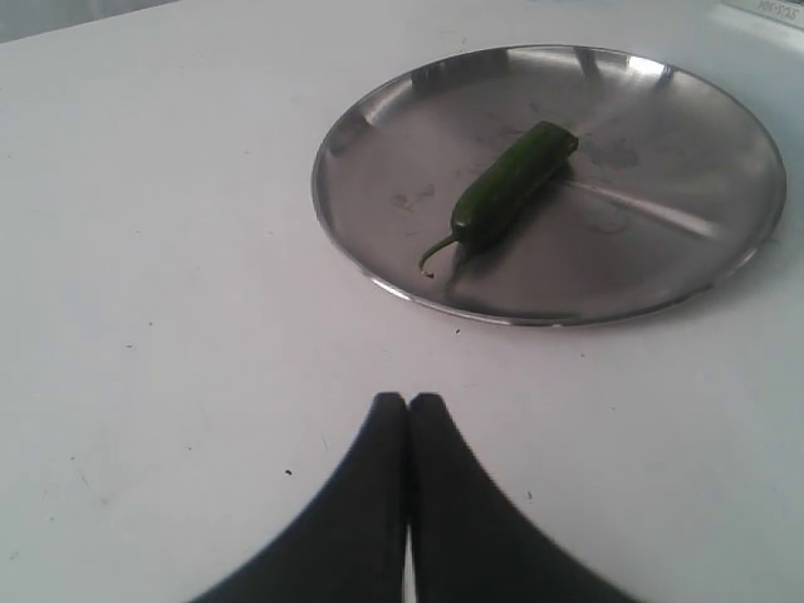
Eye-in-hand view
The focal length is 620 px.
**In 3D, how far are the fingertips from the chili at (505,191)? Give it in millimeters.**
235 millimeters

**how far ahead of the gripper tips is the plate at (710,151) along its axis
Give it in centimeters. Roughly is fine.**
27 centimeters

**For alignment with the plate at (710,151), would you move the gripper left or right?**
right

